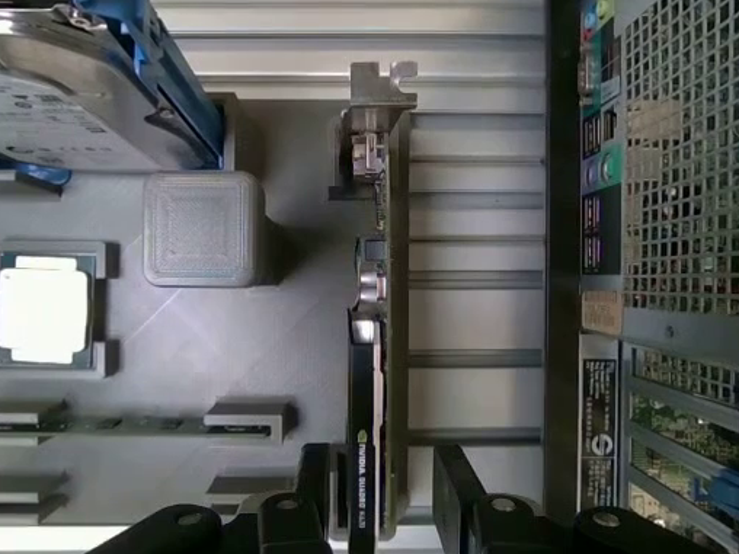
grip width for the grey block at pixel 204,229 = 30 mm
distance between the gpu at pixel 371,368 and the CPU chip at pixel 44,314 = 160 mm
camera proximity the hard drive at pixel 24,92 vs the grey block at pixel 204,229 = The grey block
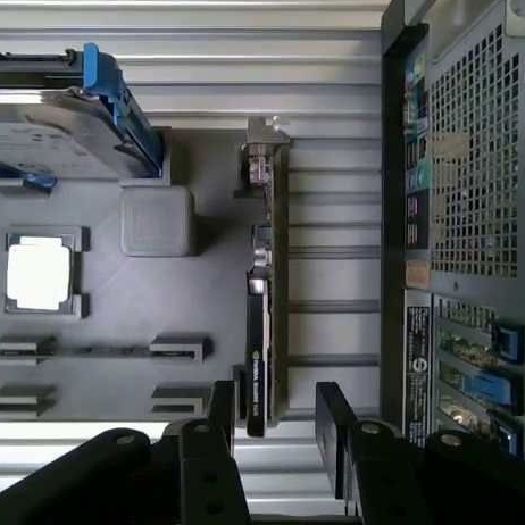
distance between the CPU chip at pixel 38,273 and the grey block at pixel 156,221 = 163 mm
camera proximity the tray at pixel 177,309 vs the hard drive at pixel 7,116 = The hard drive
